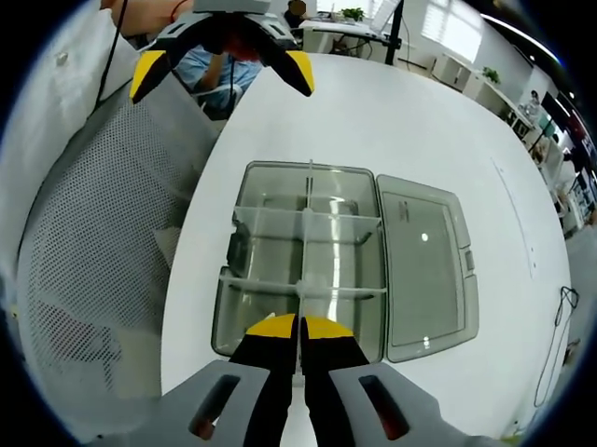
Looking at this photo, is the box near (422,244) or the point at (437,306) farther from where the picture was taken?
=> Looks like the box near (422,244).
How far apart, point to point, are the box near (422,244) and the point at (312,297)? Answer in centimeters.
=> approx 11.3 cm
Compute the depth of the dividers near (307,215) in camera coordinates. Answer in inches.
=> I'd estimate 5.7 in.
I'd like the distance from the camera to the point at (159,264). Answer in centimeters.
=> Maybe 18.7 cm.
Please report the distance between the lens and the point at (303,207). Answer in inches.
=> About 7.9 in from the camera.
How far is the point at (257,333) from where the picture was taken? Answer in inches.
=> It's roughly 3.2 in from the lens.
